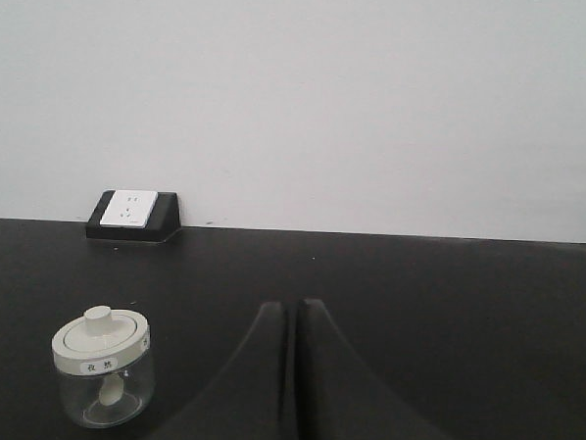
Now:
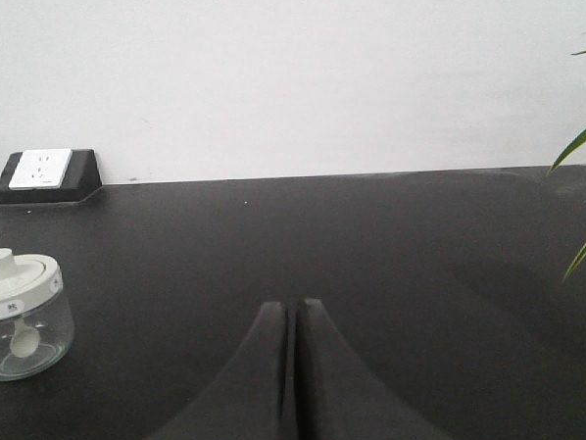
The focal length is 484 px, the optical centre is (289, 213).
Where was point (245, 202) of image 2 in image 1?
[314, 257]
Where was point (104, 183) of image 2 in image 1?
[183, 225]
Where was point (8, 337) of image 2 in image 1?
[97, 386]
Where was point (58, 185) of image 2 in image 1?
[143, 226]
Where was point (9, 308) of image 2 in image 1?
[105, 364]
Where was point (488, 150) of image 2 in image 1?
[568, 223]
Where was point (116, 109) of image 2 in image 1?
[201, 158]
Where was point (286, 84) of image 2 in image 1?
[363, 145]
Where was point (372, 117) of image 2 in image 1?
[447, 181]
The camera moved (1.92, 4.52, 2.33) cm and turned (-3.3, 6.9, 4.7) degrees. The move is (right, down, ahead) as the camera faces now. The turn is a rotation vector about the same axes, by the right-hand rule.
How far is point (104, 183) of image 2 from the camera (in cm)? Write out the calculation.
Same point in image 1: (183, 225)
Lens distortion: small
Corrected for the turn = (183, 225) rotated by (3.3, -6.9, -4.7) degrees = (120, 208)
Shift in y = 208 - 183 = 25 px
Pixels from centre = 208 - 213 = -5 px
Depth = (focal length * move down - pixels from centre * move ahead) / shift = (484 * 4.52 - (-5) * 2.33) / 25 = (2187.68 - (-11.65)) / 25 = 2199.33 / 25 = 88.0 cm
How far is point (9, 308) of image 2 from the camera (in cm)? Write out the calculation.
Same point in image 1: (105, 364)
Lens distortion: small
Corrected for the turn = (105, 364) rotated by (3.3, -6.9, -4.7) degrees = (51, 359)
Shift in y = 359 - 308 = 51 px
Pixels from centre = 359 - 213 = 146 px
Depth = (focal length * move down - pixels from centre * move ahead) / shift = (484 * 4.52 - 146 * 2.33) / 51 = (2187.68 - 340.18) / 51 = 1847.5 / 51 = 36.2 cm
